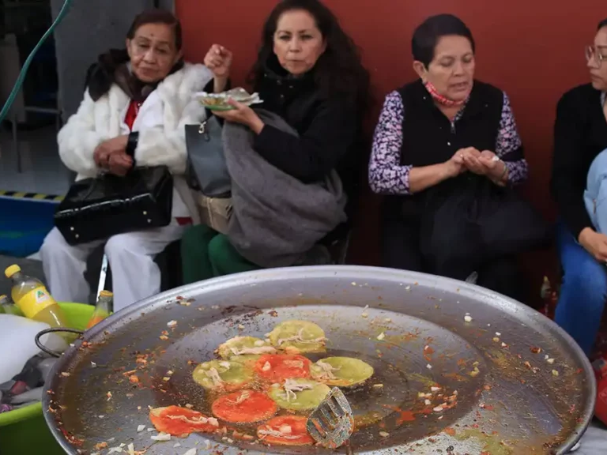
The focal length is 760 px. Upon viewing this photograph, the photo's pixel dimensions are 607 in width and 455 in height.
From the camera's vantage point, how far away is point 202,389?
148 cm

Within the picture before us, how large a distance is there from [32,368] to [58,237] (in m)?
1.25

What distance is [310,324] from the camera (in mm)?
1670

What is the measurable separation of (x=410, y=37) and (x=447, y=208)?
2.74 ft

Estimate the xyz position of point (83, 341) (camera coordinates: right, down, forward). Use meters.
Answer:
(-0.45, 0.23, 1.57)

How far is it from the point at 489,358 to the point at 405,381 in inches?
6.9

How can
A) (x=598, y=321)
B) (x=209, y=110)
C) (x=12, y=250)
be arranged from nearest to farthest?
(x=598, y=321) → (x=209, y=110) → (x=12, y=250)

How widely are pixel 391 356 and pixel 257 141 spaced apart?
1.39m

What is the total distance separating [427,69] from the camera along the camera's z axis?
2803mm

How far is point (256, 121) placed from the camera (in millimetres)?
2792

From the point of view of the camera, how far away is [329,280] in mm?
1823

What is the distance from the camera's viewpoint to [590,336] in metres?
2.61

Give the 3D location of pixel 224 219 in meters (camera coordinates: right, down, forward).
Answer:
(-0.30, -0.03, 2.87)

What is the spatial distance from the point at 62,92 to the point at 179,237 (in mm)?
1031

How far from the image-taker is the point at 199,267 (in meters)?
3.03

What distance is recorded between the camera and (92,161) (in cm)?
310

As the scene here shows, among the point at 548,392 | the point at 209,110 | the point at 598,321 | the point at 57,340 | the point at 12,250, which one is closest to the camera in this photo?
the point at 548,392

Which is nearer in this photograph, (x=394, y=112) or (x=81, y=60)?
(x=394, y=112)

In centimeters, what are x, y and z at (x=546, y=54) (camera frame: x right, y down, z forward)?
(96, -68, 296)

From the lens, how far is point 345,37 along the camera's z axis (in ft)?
9.85

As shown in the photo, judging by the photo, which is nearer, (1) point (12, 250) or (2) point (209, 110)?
(2) point (209, 110)

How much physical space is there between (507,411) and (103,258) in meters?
2.12

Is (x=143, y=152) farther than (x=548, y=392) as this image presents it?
Yes
